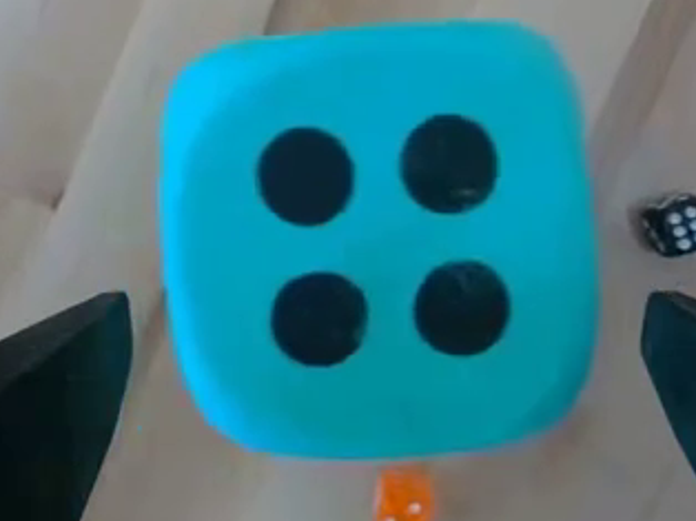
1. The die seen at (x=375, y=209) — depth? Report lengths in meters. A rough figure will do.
About 0.13 meters
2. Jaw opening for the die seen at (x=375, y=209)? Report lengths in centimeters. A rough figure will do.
About 8 centimeters
